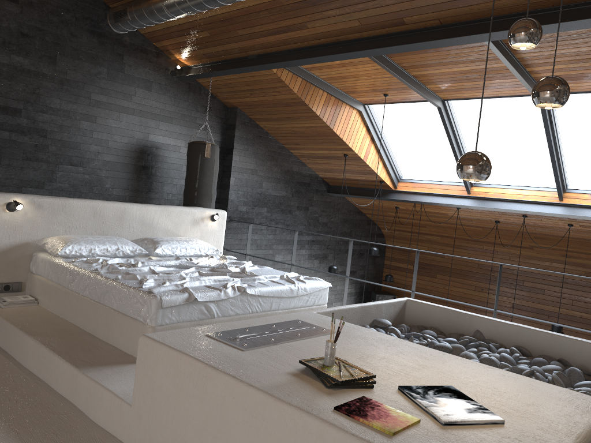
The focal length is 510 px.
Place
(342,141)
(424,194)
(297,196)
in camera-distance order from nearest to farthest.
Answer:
(342,141)
(424,194)
(297,196)

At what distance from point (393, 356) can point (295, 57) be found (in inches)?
159

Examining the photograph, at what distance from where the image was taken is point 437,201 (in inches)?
322

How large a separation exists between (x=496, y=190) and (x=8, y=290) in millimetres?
6427

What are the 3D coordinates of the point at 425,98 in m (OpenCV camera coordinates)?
(1.68, -1.58, 6.64)

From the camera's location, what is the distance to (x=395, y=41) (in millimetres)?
4867

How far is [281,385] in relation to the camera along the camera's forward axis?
2043 mm

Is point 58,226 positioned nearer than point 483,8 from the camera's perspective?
No

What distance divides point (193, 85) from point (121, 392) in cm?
549

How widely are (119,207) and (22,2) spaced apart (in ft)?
8.55

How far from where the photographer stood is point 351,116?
7.64m

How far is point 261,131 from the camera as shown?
8.20 meters

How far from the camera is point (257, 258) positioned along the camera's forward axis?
27.7 ft

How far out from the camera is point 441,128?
7457 millimetres

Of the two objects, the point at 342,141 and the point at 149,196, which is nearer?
the point at 149,196

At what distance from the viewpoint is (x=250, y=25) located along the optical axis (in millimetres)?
5618

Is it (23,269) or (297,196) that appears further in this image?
(297,196)

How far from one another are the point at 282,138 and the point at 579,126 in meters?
4.24

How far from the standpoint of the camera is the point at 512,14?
163 inches

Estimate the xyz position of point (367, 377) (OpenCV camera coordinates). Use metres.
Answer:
(0.30, 0.66, 2.15)

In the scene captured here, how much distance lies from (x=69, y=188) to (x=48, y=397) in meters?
3.67

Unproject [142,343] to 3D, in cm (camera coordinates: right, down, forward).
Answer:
(-76, 61, 253)

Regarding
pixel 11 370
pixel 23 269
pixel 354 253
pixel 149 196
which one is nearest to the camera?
pixel 11 370
